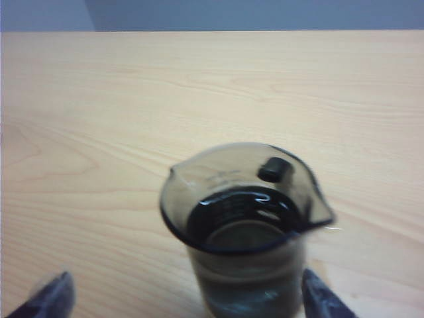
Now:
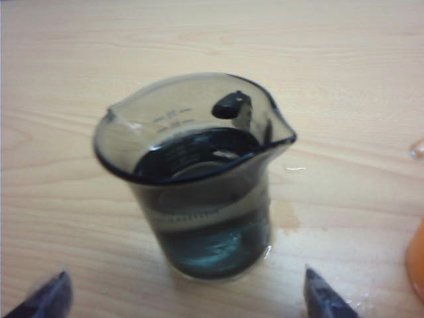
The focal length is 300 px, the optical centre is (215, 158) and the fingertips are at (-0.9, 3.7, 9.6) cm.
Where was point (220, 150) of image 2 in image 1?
[263, 209]
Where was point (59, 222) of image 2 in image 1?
[114, 248]
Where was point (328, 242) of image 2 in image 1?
[357, 310]
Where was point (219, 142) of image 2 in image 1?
[262, 202]
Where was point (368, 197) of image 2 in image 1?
[400, 270]
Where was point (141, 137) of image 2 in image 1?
[194, 192]
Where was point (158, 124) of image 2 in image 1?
[209, 182]
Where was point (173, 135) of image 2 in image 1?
[221, 191]
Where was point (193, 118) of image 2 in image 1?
[240, 178]
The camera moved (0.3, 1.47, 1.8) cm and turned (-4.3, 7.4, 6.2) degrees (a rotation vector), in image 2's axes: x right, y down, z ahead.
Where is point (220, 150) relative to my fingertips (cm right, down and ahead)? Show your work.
In image 1: (263, 209)
Lens distortion: small
With the camera's turn undone = (263, 209) rotated by (4.3, -7.4, -6.2) degrees = (228, 182)
Disparity in y = 182 - 150 = 32 px
Pixels from centre = 182 - 158 = 24 px
Depth = (focal length * move down - pixels from centre * move ahead) / disparity = (300 * 1.47 - 24 * 1.8) / 32 = (441 - 43.2) / 32 = 397.8 / 32 = 12.4 cm
Right of the camera = (x - centre x) * depth / focal length = (220 - 215) * 12.4 / 300 = 0.2 cm
Down from the camera = (y - centre y) * depth / focal length = (150 - 158) * 12.4 / 300 = -0.3 cm
Offset = (right, down, depth) - fingertips = (0.2, -0.3, 12.4) - (-0.9, 3.7, 9.6) = (1.1, -4.0, 2.8) cm
Would closing now pinch that exact spot? no
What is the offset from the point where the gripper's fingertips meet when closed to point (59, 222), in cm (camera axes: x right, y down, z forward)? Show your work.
In image 1: (114, 248)
Lens distortion: small
With the camera's turn undone = (114, 248) rotated by (4.3, -7.4, -6.2) degrees = (81, 241)
Disparity in x = 81 - 59 = 22 px
Pixels from centre = 81 - 215 = -134 px
Depth = (focal length * move right - pixels from centre * move ahead) / disparity = (300 * 0.3 - (-134) * 1.8) / 22 = (90 - (-241.2)) / 22 = 331.2 / 22 = 15.1 cm
Right of the camera = (x - centre x) * depth / focal length = (59 - 215) * 15.1 / 300 = -7.9 cm
Down from the camera = (y - centre y) * depth / focal length = (222 - 158) * 15.1 / 300 = 3.2 cm
Offset = (right, down, depth) - fingertips = (-7.9, 3.2, 15.1) - (-0.9, 3.7, 9.6) = (-7.0, -0.5, 5.5) cm
Would closing now pinch that exact spot? no
